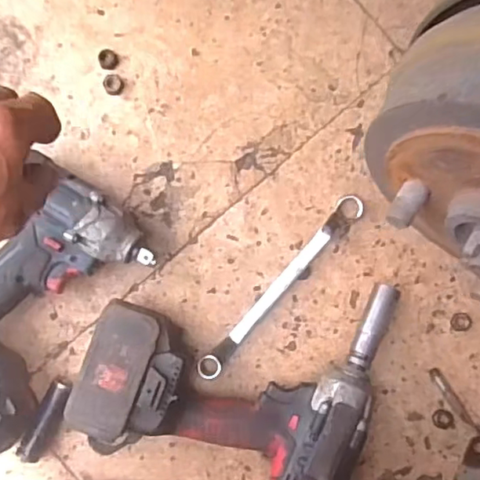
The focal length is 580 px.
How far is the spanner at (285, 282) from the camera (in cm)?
54.3
